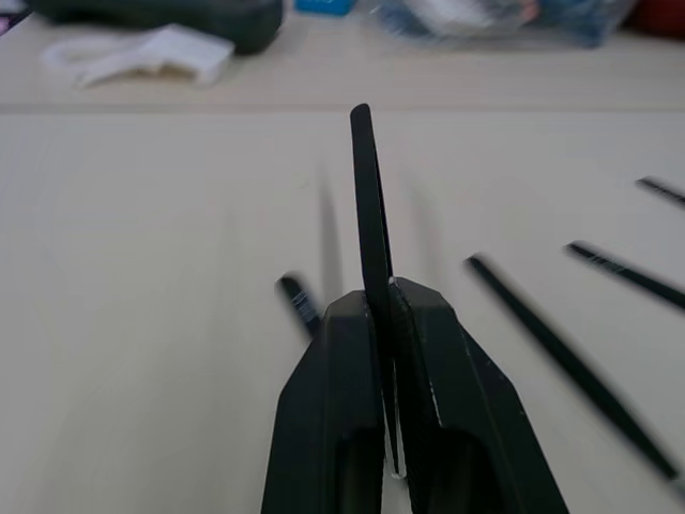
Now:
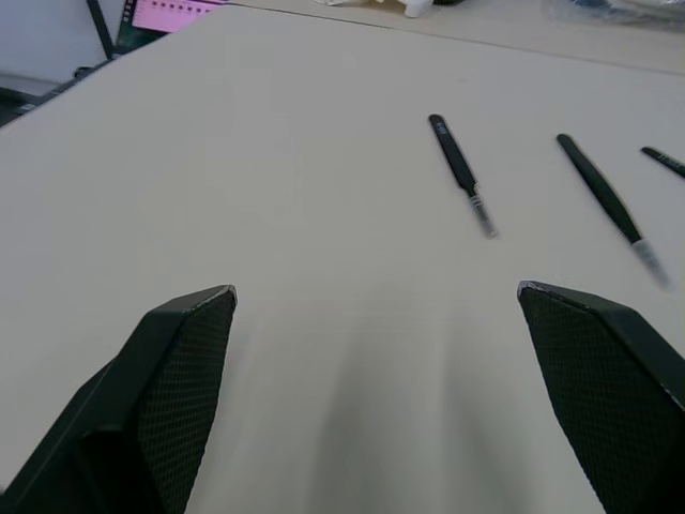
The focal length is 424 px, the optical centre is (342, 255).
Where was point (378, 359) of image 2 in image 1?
out of view
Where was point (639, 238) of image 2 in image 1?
out of view
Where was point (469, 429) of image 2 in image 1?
out of view
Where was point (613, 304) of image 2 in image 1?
on the gripper
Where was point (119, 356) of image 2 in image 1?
on the gripper
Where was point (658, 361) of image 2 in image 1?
on the gripper
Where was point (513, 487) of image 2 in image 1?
out of view
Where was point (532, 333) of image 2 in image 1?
on the gripper
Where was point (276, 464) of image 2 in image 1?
out of view
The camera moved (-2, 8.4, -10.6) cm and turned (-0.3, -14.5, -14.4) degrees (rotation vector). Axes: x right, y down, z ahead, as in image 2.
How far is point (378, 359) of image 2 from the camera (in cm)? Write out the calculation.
In image 1: out of view, so can't triangulate
Depth by eye ~ 14.1 cm
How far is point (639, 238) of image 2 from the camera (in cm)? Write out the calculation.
In image 1: out of view, so can't triangulate
Depth by eye ~ 18.7 cm
